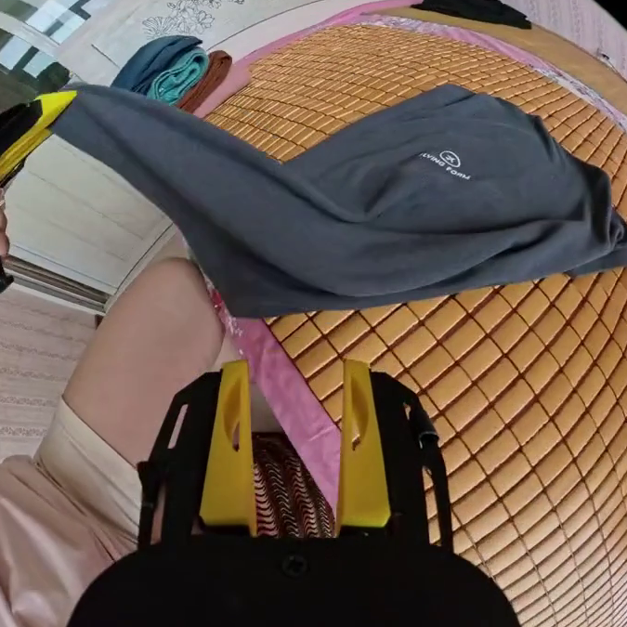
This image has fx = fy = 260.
Input: More than 100 millimetres between the camera and the point at 399,154?
Output: Yes
Input: The point at 390,574 is how far from the camera in millimetres?
Output: Roughly 33 millimetres
Input: Guess how far the point at 322,152 is from the lens. I need it in millimetres.
Output: Roughly 241 millimetres
Input: what is distance between the point at 390,574 and the point at 322,152
I need it in millimetres.
Output: Roughly 298 millimetres
